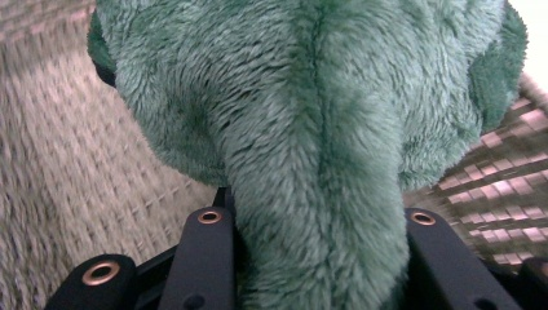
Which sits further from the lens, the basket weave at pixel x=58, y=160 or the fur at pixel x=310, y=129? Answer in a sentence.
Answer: As for the fur at pixel x=310, y=129 and the basket weave at pixel x=58, y=160, the farther away is the basket weave.
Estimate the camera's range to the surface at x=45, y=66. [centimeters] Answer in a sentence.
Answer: From the viewpoint of this photo, the surface at x=45, y=66 is 23.2 centimeters away.
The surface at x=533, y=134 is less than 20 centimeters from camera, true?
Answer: Yes.
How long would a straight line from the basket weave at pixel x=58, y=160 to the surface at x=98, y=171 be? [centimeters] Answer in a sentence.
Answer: The segment joining the basket weave at pixel x=58, y=160 and the surface at x=98, y=171 has a length of 3.2 centimeters.
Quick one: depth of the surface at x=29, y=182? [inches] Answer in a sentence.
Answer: The camera sees the surface at x=29, y=182 at a depth of 7.8 inches.
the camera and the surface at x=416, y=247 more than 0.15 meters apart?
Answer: No.
